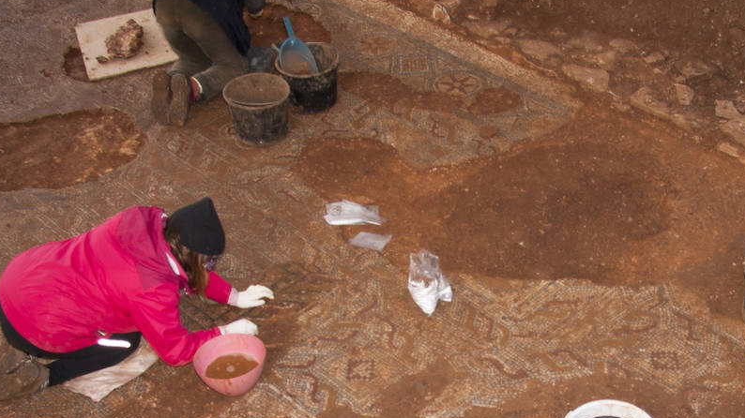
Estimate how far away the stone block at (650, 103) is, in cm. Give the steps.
Endpoints: (630, 96), (671, 115)
Physical size ≈ 36.2 cm
Size in pixels = √((671 - 630)² + (115 - 96)²) = 45 px
Focal length ≈ 740 px
Distance from the camera = focal length · physical size / size in pixels = 740 · 36.2 / 45 = 595.3 cm
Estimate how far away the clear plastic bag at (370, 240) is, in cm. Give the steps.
Endpoints: (351, 238), (388, 243)
Physical size ≈ 25.5 cm
Size in pixels = √((388 - 351)² + (243 - 238)²) = 37 px
Distance from the camera = focal length · physical size / size in pixels = 740 · 25.5 / 37 = 510.0 cm
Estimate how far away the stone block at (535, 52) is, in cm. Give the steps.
Endpoints: (516, 42), (560, 54)
Physical size ≈ 40.4 cm
Size in pixels = √((560 - 516)² + (54 - 42)²) = 46 px
Distance from the camera = focal length · physical size / size in pixels = 740 · 40.4 / 46 = 649.9 cm
